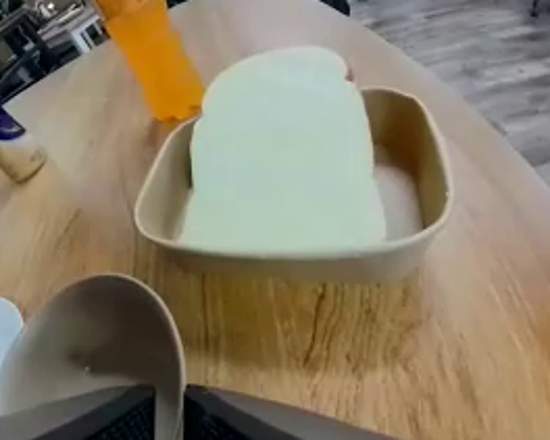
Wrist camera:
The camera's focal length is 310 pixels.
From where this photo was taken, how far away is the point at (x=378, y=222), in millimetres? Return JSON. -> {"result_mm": 161}
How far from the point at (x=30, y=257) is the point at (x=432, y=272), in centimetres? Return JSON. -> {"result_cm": 32.5}
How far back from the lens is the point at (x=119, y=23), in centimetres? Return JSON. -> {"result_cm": 23.6}
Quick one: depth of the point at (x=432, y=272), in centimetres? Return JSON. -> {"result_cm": 17.6}
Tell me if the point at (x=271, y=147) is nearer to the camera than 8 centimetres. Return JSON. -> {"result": false}
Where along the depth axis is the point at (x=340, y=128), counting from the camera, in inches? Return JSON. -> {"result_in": 6.9}
